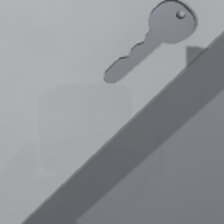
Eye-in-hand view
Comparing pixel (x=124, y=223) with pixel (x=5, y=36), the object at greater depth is pixel (x=124, y=223).
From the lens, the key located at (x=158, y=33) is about 21cm away.
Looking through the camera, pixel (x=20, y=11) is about 21cm away.
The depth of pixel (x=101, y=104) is 23cm.
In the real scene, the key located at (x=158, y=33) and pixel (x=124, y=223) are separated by 106cm, point to point.
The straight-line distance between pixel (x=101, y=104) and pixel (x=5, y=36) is 5cm.
